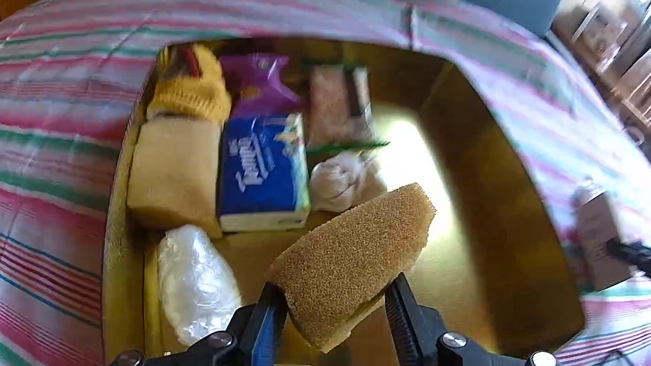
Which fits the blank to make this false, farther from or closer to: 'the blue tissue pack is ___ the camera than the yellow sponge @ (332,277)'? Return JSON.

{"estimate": "closer to"}

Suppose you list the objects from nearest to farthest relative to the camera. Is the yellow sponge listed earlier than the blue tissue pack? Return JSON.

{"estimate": "yes"}

